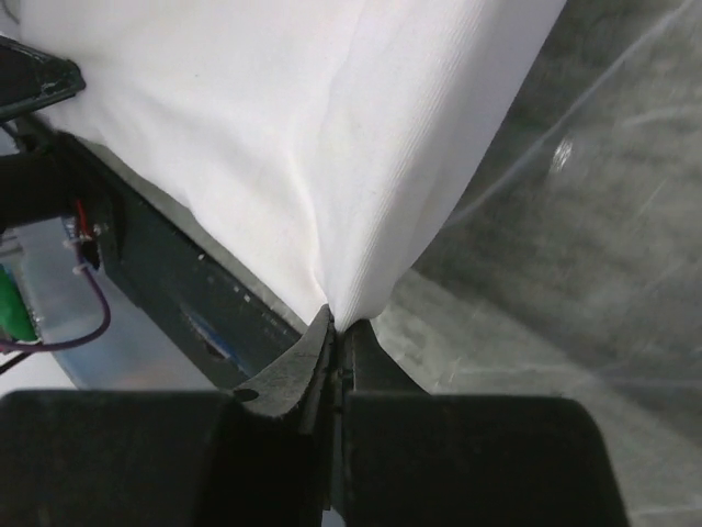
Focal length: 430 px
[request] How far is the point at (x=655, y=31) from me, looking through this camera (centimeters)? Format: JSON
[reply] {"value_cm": 10.8}
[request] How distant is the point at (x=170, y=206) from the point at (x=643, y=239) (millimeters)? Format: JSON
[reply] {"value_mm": 287}
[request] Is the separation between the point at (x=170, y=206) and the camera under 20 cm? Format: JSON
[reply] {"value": false}
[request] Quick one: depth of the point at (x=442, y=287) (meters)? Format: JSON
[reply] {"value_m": 0.179}
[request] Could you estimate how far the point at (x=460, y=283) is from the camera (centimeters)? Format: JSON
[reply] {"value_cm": 17.3}
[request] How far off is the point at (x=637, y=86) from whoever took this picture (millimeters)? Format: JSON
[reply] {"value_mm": 114}
